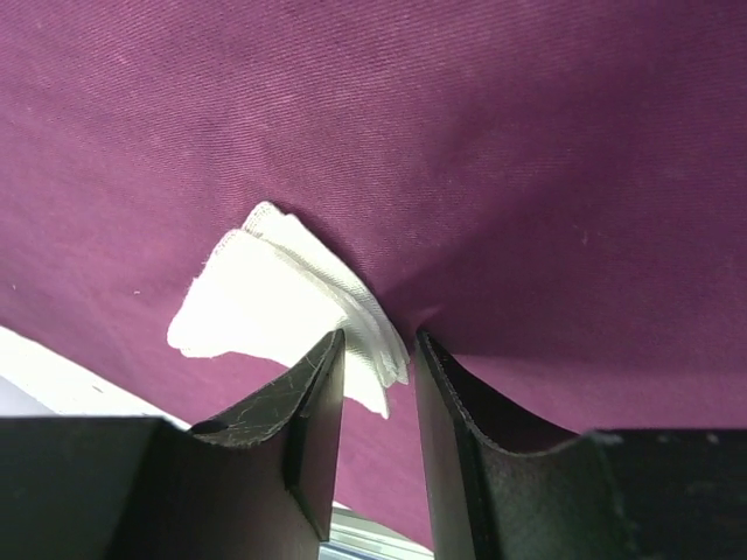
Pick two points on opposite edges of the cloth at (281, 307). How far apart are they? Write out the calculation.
Real size ≈ 7.3 cm
Endpoints: (206, 267), (406, 374)
Size in the image = √((406 - 206)² + (374 - 267)²) = 227 px
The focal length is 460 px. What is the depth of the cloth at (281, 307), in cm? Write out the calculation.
Depth = focal length × real size / size in the image = 460 × 7.3 / 227 = 14.8 cm
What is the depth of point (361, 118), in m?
0.096
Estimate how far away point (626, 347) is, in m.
0.108
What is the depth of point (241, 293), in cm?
14.7
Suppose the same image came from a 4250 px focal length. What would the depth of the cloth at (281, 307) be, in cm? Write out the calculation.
Depth = focal length × real size / size in the image = 4250 × 7.3 / 227 = 136.7 cm
